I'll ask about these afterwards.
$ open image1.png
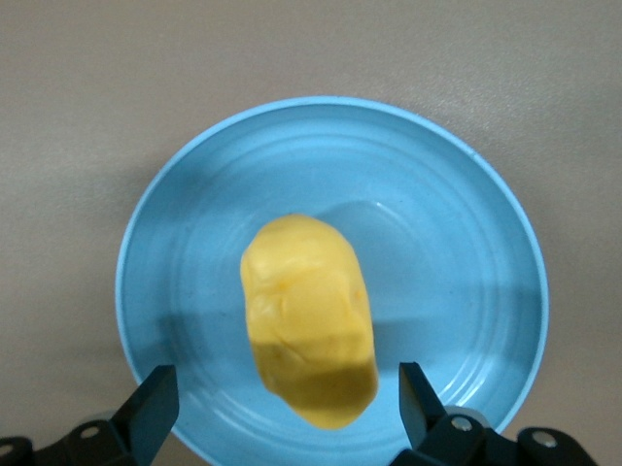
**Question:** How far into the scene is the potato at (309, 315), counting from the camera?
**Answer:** Estimated at 13.8 centimetres.

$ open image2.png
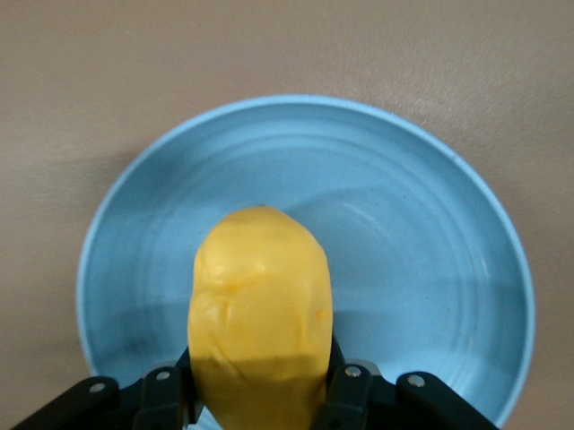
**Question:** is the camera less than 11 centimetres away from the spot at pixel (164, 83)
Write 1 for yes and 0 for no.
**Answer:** 0

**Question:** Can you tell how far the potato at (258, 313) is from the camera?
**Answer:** Roughly 11.1 centimetres.

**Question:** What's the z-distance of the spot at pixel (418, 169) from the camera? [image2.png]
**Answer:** Roughly 14.5 centimetres.

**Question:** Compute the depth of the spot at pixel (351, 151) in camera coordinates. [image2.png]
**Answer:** That's 15.0 centimetres.

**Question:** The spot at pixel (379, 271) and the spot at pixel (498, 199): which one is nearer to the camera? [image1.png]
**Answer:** The spot at pixel (498, 199) is nearer.

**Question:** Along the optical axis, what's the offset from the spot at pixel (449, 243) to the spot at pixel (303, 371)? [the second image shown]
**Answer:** Estimated -4.1 centimetres.

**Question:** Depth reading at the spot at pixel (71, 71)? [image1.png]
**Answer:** Roughly 18.4 centimetres.

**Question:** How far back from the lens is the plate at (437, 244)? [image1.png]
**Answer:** Maybe 17.9 centimetres.

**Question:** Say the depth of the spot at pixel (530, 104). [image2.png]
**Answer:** The camera is 14.6 centimetres from the spot at pixel (530, 104).

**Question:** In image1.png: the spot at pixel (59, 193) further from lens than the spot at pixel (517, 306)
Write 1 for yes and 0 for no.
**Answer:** 1

